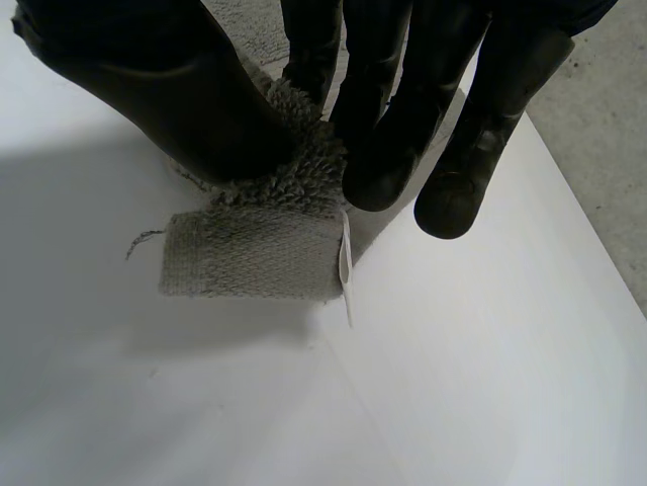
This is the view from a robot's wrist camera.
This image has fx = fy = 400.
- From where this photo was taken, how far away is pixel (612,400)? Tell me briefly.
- From where the picture was taken, pixel (612,400) is about 360 millimeters away.
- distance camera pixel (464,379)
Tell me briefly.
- From the viewpoint of this photo, pixel (464,379) is 224 millimeters away.
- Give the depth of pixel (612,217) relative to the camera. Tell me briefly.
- The distance from the camera to pixel (612,217) is 555 millimeters.
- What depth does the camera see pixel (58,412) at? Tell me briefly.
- In this image, the depth of pixel (58,412) is roughly 104 millimeters.
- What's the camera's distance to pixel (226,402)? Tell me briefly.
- Pixel (226,402) lies at roughly 134 millimeters from the camera.
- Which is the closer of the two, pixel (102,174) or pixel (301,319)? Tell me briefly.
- Looking at pixel (102,174) and pixel (301,319), what sits nearer the lens is pixel (102,174).
